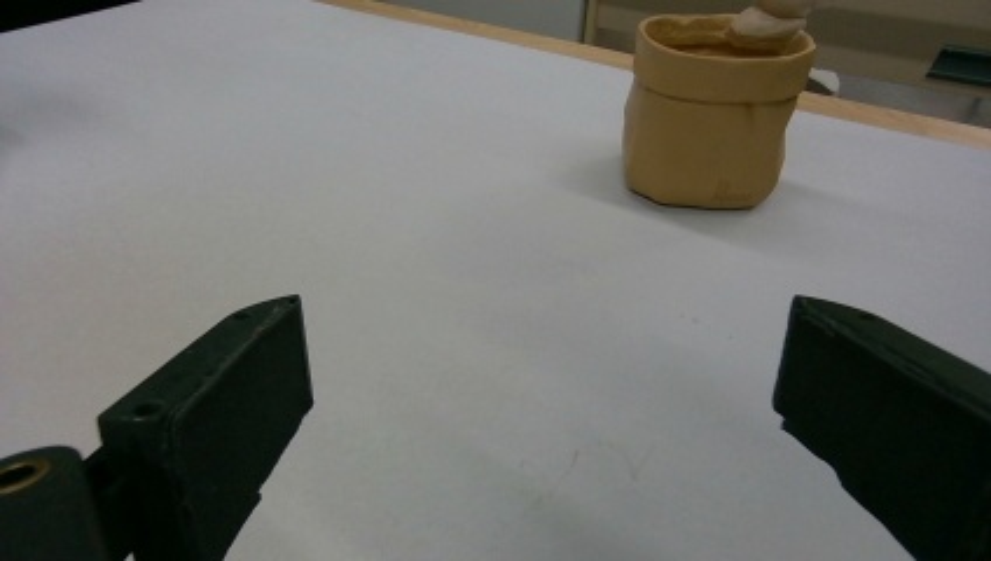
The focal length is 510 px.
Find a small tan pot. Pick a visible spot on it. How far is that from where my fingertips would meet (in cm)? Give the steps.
Where the fingertips would meet: pixel (534, 309), depth ≈ 11.2 cm
Small tan pot: pixel (714, 92), depth ≈ 21.7 cm
Ahead = object depth − fingertip depth = 21.7 − 11.2 = 10.5 cm
Right of the fingertips ≈ 8.5 cm
Down from the fingertips ≈ -8.7 cm
Distance = √(ahead² + right² + down²) = √(10.5² + 8.5² + (-8.7)²) = 16.1 cm
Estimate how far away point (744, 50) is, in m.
0.244
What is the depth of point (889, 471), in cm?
7.1
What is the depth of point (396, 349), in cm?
19.1
